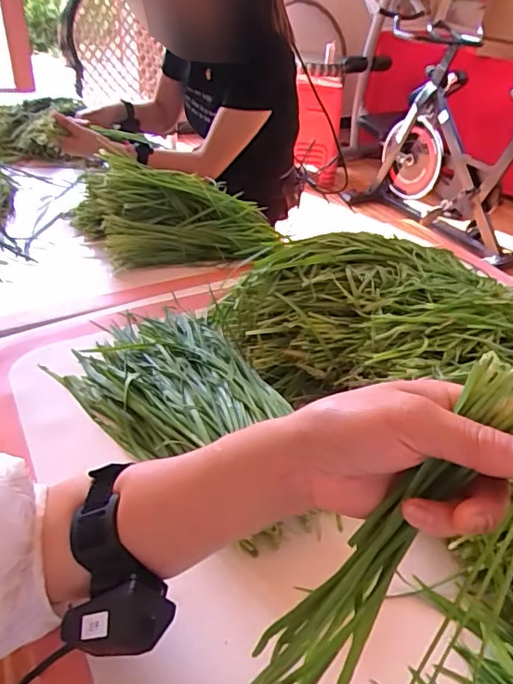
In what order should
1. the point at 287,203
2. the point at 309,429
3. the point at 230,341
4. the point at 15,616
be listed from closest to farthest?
the point at 309,429, the point at 15,616, the point at 230,341, the point at 287,203

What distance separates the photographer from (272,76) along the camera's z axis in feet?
3.56

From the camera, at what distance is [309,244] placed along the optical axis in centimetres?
59.8

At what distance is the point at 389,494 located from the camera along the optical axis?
254 millimetres

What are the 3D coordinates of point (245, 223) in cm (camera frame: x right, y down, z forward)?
(-1.7, -19.4, 84.8)

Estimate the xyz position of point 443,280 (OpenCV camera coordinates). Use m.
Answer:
(0.219, -0.072, 0.607)

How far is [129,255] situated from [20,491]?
478 mm

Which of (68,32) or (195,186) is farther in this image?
(68,32)

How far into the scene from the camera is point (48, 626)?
1.159 feet

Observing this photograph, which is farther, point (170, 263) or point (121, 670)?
point (170, 263)

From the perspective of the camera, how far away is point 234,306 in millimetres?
570

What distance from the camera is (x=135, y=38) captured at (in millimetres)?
1969

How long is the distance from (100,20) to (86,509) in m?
2.21

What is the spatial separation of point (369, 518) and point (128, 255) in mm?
582

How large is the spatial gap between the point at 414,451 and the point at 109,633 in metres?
0.20

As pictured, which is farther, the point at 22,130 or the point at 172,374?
the point at 22,130

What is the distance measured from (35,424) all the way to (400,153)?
2575 mm

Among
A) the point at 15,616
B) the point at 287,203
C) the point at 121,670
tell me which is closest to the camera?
the point at 15,616

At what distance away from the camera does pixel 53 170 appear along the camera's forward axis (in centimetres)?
100.8

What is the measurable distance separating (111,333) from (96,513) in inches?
13.38

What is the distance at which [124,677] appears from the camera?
35.8 cm

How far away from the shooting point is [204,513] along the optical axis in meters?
0.28

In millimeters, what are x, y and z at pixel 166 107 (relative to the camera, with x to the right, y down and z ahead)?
(-218, -570, 1260)
